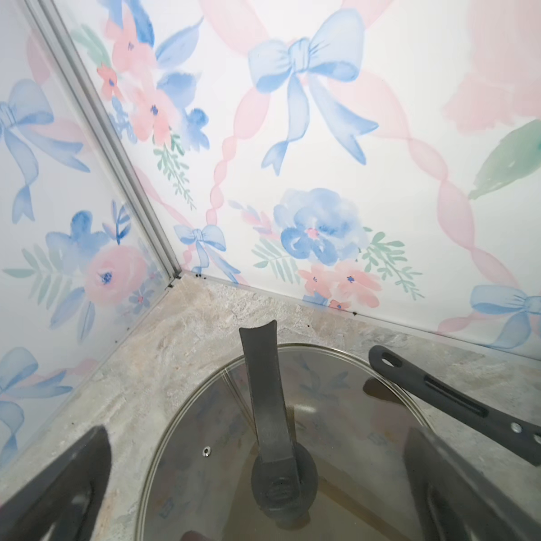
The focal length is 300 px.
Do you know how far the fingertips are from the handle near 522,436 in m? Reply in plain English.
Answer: approx 0.324 m
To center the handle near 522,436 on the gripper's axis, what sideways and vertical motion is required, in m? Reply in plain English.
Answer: It's 0.243 m to the right and 0.170 m down in the gripper's frame.
